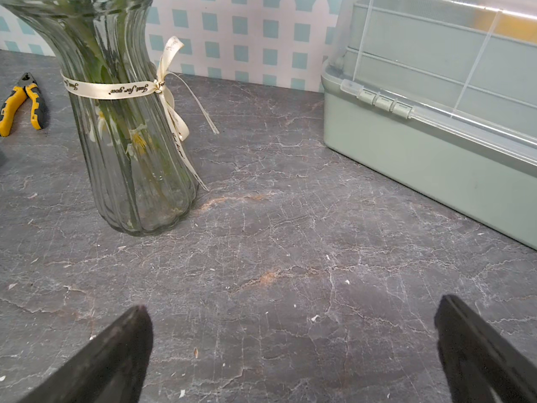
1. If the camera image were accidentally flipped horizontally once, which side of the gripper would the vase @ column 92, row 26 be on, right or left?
right
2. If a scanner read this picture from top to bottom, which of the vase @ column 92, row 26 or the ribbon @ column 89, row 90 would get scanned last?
the ribbon
